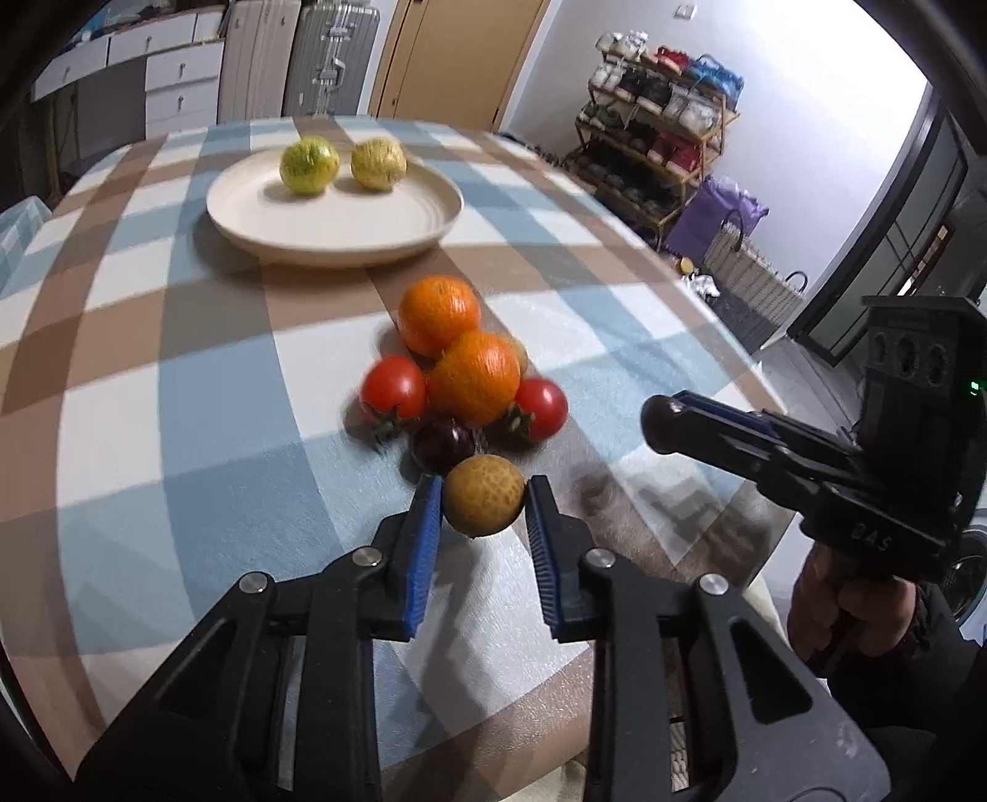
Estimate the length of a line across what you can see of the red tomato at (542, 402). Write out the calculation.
True size ≈ 2.9 cm
Edges: (529, 439), (550, 380)
Size in pixels = √((550 − 529)² + (439 − 380)²) = 63 px
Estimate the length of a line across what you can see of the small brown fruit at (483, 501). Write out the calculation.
True size ≈ 2.7 cm
Edges: (483, 454), (483, 535)
Size in pixels = 535 − 454 = 81 px
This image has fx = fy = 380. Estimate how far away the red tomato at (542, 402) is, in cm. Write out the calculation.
Distance = focal length × true size / size in pixels = 380 × 2.9 / 63 = 17.5 cm
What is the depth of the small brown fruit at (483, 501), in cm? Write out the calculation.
Distance = focal length × true size / size in pixels = 380 × 2.7 / 81 = 12.7 cm
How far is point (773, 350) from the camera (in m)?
1.680
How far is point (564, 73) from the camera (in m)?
1.859
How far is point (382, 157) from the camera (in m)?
0.266
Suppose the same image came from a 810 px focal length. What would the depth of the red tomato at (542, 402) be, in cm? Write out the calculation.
Distance = focal length × true size / size in pixels = 810 × 2.9 / 63 = 37.3 cm
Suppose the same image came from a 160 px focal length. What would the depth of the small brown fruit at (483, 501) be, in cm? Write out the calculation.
Distance = focal length × true size / size in pixels = 160 × 2.7 / 81 = 5.3 cm
